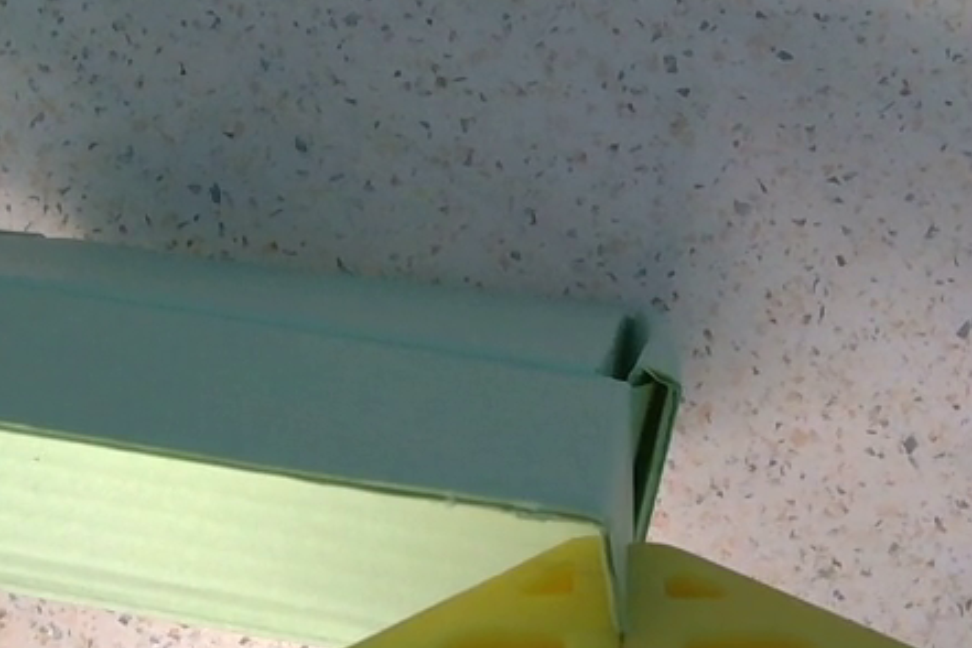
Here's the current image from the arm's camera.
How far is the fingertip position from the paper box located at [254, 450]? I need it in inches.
1.6in
